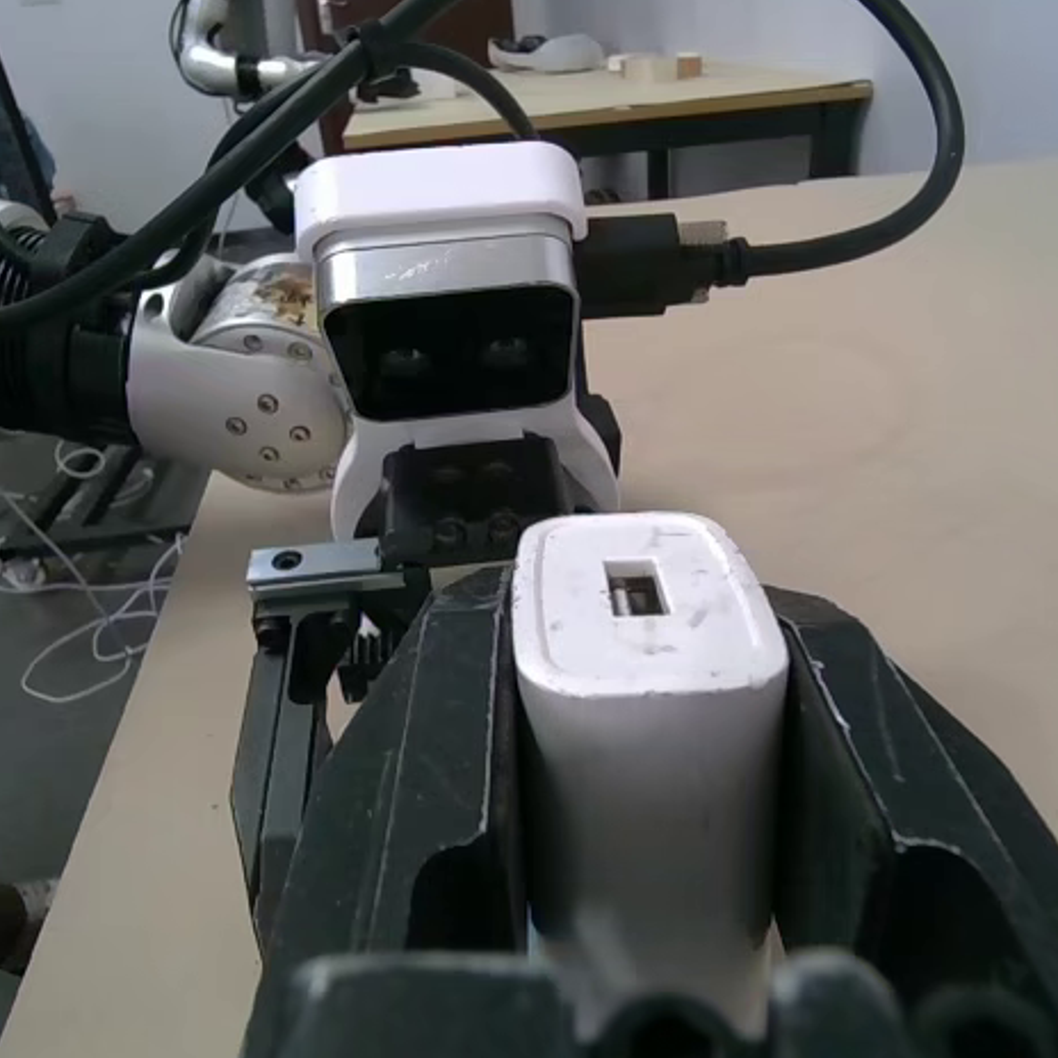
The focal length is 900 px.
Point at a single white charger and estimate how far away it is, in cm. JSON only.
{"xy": [639, 655], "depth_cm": 7.1}
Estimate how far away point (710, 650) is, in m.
0.071
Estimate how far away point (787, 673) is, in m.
0.071
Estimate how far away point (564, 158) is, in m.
0.152
